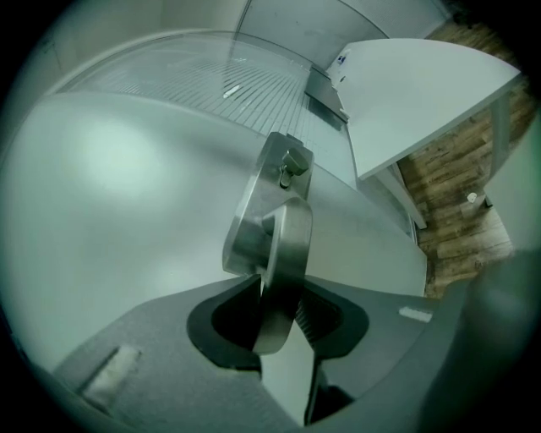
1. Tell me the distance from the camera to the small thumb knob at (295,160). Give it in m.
0.128 m.
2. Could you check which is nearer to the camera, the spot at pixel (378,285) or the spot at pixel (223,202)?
The spot at pixel (223,202).
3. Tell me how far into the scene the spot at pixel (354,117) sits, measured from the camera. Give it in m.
0.426 m.
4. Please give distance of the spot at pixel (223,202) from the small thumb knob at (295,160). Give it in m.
0.122 m.
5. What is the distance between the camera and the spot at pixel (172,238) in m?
0.143 m.
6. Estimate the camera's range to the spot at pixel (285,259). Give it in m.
0.089 m.
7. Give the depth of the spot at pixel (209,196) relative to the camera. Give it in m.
0.180 m.
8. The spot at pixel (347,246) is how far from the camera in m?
0.290 m.
